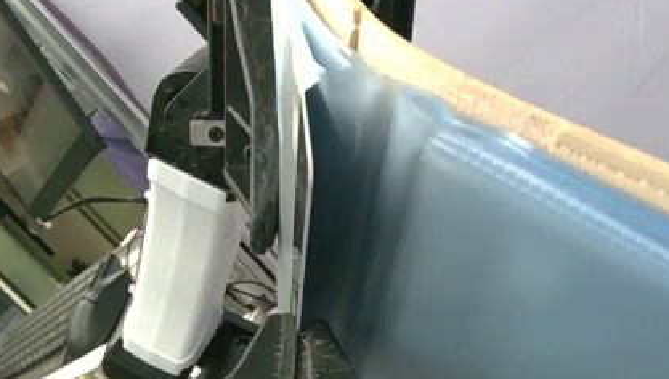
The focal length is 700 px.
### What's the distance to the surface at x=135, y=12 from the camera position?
about 0.700 m

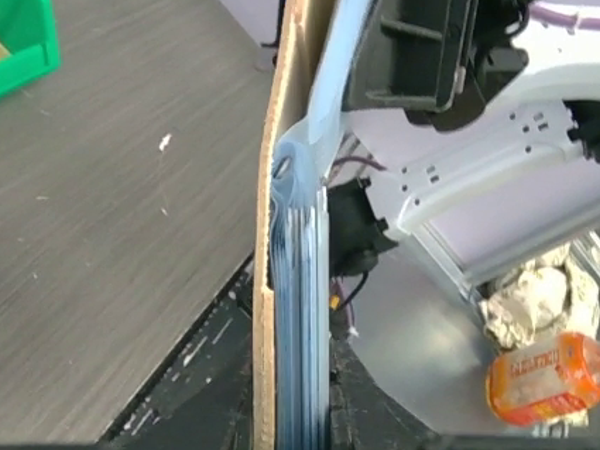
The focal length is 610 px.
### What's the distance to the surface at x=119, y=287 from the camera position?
about 0.546 m

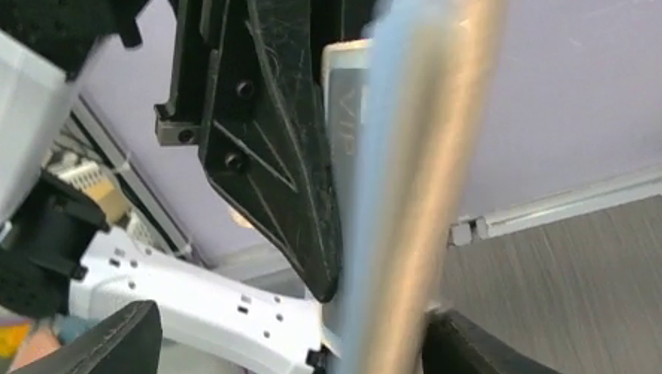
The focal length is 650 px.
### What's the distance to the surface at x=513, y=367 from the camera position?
about 0.099 m

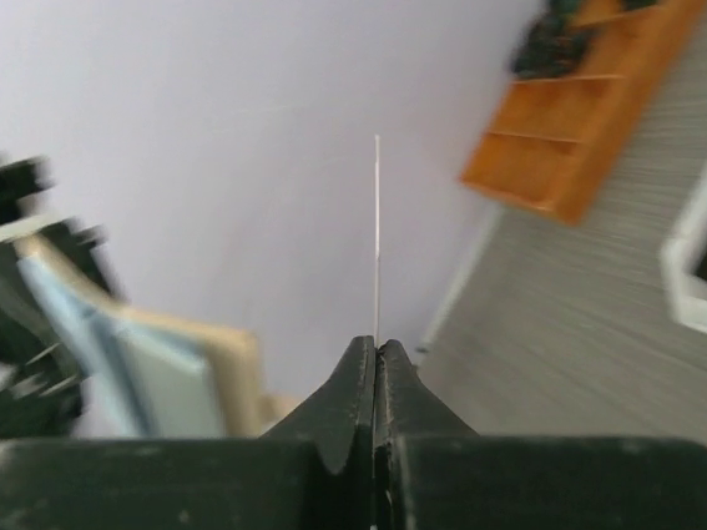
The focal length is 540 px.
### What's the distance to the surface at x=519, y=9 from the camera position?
about 0.811 m

